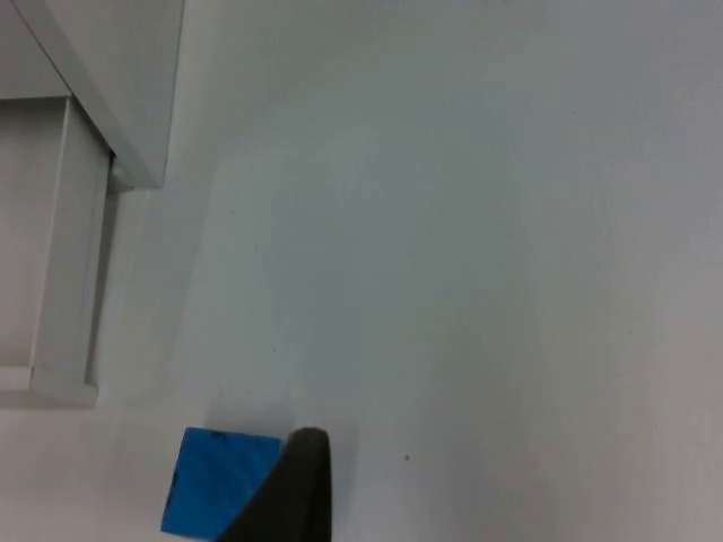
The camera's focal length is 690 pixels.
pixel column 180, row 143–the block @ column 220, row 480 distance	24.8 cm
further back: the block @ column 220, row 480 or pixel column 691, row 321	pixel column 691, row 321
pixel column 534, row 500 camera depth	36.6 cm
camera depth of pixel column 389, row 206	44.7 cm
pixel column 218, row 133 distance from pixel column 534, row 500	31.2 cm
pixel column 599, row 102 depth from viewpoint	47.1 cm
real distance pixel column 691, row 321 to pixel column 654, row 197	8.5 cm
camera depth of pixel column 180, row 143	47.7 cm
